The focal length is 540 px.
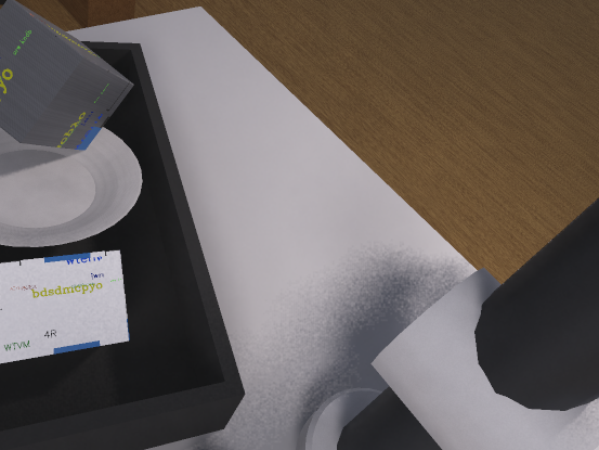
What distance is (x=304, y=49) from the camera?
2286 mm

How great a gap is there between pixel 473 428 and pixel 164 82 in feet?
1.794

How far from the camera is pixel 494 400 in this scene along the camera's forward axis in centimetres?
26.9

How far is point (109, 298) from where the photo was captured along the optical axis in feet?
1.259

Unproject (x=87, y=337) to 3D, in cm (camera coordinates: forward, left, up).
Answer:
(37.5, 15.0, -7.9)

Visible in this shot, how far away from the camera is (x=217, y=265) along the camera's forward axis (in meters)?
0.525

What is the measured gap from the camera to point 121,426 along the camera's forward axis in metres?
0.344

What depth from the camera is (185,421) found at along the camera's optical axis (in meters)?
0.380

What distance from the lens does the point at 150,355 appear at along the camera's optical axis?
446mm

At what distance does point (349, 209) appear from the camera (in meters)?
0.629

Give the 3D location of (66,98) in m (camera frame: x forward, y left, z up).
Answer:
(0.394, 0.174, 0.095)

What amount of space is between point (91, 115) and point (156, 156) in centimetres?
7.2

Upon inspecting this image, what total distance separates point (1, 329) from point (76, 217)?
0.121m

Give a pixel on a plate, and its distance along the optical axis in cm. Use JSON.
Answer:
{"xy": [22, 184], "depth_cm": 45.2}
